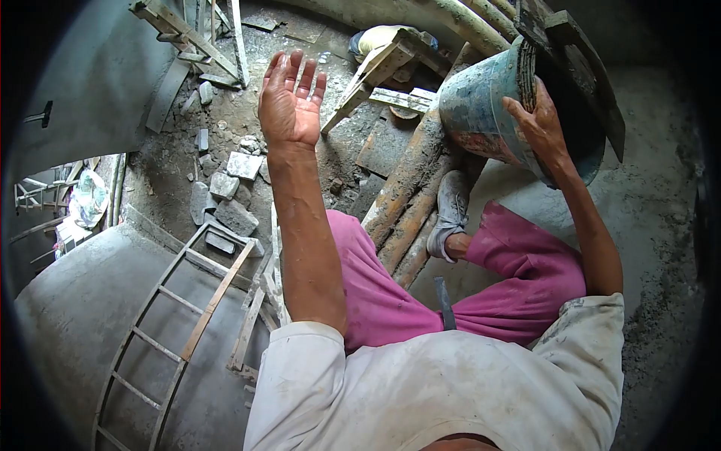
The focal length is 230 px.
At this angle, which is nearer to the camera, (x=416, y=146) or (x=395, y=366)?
(x=395, y=366)

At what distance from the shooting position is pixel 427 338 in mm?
312

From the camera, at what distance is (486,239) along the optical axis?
17.87 inches

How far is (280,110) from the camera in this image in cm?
21.1

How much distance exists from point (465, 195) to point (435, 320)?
1.288ft

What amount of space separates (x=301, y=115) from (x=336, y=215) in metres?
0.154

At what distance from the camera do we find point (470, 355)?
0.805 ft

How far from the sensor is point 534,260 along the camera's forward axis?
290 mm

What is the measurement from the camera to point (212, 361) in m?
1.341

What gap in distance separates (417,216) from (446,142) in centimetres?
23.6

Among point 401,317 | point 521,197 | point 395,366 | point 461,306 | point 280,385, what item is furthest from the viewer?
point 521,197

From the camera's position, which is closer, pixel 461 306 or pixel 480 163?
pixel 461 306

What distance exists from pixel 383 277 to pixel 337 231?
11.5cm

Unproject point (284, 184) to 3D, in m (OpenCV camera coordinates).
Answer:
(-0.084, -0.051, 0.243)

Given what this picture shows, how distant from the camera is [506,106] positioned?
0.261 meters

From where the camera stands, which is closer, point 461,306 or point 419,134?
point 461,306

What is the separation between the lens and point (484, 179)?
1103 mm

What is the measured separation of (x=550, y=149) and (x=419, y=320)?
0.343m

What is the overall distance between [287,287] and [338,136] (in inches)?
73.48

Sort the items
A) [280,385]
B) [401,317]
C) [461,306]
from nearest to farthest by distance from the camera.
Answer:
[280,385]
[401,317]
[461,306]

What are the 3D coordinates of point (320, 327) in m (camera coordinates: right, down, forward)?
(-0.052, 0.126, 0.276)

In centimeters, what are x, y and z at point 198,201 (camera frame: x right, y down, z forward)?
(-153.0, -27.2, 178.0)

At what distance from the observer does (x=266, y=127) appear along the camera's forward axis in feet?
0.704
